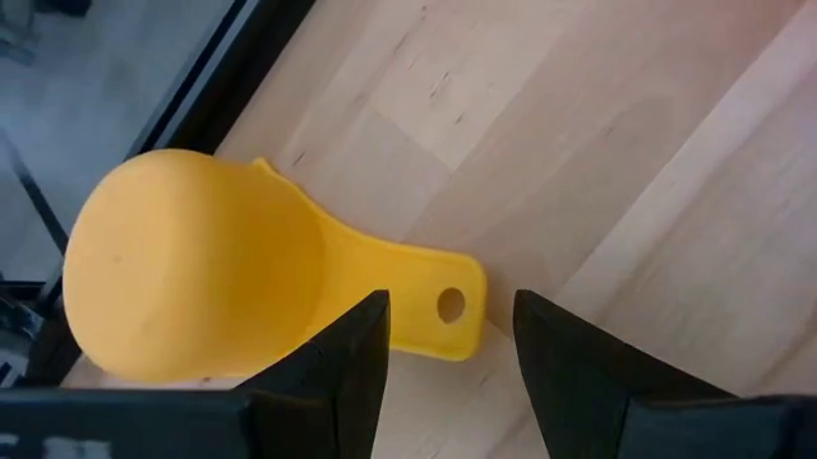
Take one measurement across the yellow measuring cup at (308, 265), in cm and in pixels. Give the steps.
Physical size ≈ 12.6 cm
Edge pixels: (64, 265), (481, 265)
Size in pixels = 481 - 64 = 417 px
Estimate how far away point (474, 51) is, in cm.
13.5
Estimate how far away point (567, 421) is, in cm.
7.6
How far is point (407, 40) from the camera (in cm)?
14.7
